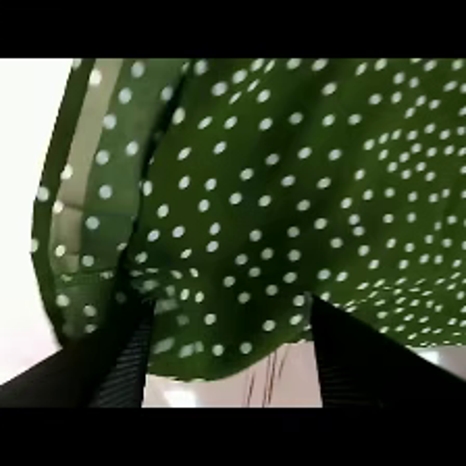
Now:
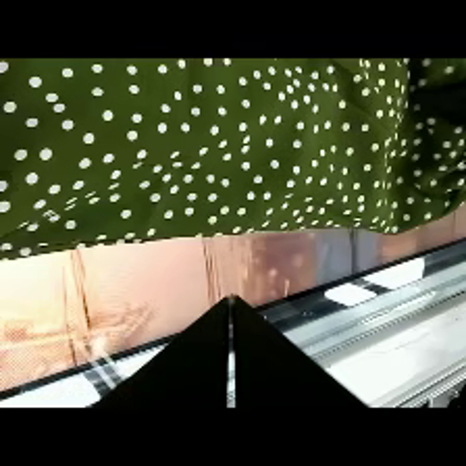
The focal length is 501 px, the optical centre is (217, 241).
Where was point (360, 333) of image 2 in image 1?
out of view
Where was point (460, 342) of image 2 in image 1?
out of view
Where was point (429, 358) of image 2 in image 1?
out of view
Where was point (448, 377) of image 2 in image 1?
out of view
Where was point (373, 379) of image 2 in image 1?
out of view
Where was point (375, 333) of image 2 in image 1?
out of view
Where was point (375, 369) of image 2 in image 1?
out of view
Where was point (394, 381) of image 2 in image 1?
out of view
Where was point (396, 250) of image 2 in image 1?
out of view
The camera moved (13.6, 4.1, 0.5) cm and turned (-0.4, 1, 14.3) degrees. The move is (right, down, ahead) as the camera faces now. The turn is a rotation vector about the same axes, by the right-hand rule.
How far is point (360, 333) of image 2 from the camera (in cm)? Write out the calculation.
Match in image 1: out of view, so can't triangulate
Depth by eye ≈ 45.1 cm
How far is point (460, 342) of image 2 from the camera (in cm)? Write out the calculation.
Match in image 1: out of view, so can't triangulate
Depth by eye ≈ 55.1 cm
